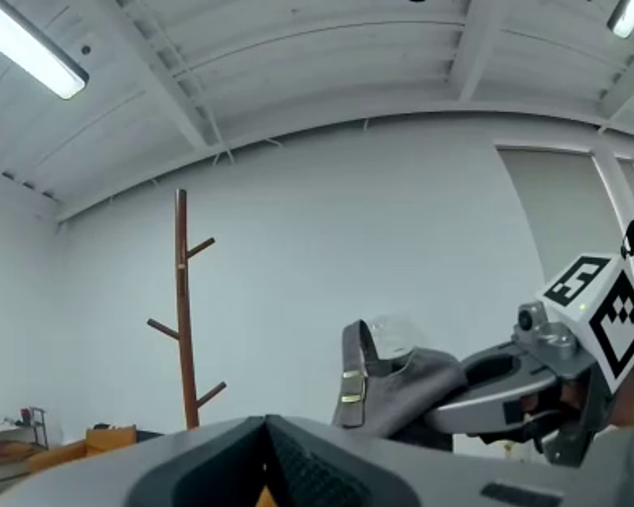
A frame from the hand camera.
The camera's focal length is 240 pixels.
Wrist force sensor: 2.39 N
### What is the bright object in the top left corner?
It is a long ceiling light that is switched on.

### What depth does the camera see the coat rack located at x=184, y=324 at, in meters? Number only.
0.51

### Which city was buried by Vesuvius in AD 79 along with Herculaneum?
Pompeii was buried by the eruption of Vesuvius in AD 79.

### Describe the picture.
A wide-angle view from a gripper shows a white room with a wooden coat rack, a grey shoe-like item with a strap, and another gripper device on the right bearing black-and-white markers.

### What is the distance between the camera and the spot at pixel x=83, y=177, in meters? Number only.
1.68

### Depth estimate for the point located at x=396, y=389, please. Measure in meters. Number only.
0.17

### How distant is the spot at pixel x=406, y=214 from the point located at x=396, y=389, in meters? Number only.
1.57

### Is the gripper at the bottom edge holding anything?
It doesn't appear to be holding anything, as its dark jaws look closed together.

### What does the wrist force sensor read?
The wrist force sensor reads 2.39 N.

